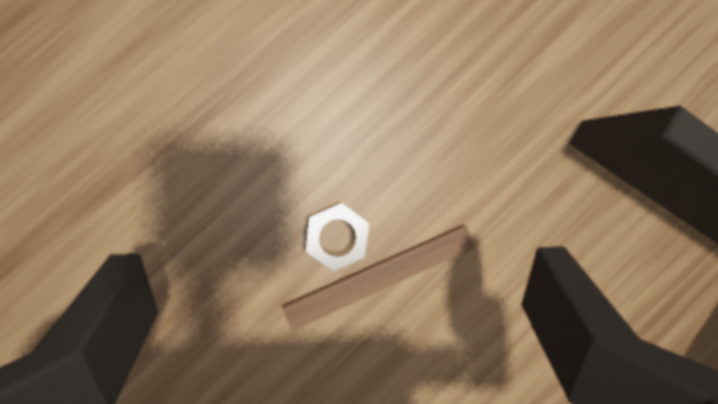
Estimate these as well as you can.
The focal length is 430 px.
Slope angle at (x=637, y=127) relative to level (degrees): 90
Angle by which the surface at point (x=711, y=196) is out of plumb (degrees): 0
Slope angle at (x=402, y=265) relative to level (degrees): 1
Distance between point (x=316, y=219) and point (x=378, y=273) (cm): 3
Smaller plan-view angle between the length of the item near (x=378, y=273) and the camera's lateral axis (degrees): 22
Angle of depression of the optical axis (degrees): 80
